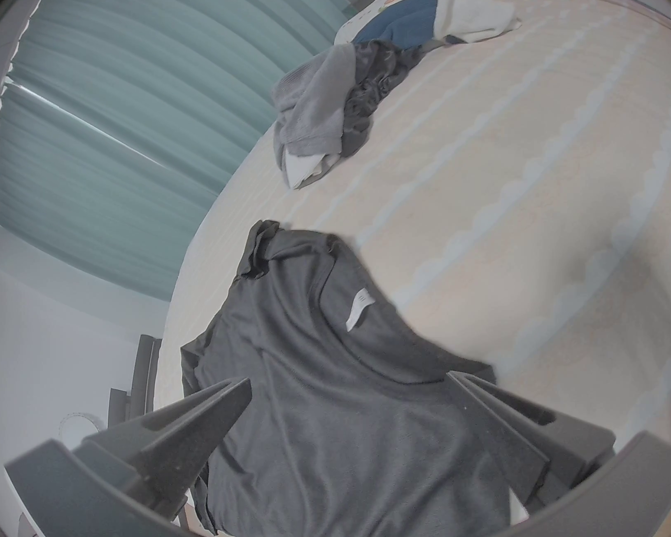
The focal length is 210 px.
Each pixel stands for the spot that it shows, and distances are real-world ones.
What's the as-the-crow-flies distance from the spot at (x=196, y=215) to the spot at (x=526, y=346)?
Best guess: 78.9 inches.
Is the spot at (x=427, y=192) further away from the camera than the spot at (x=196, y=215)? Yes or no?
No.
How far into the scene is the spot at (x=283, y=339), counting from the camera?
8.7 inches, roughly.
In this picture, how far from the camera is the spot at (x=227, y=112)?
Somewhere near 43.6 inches.
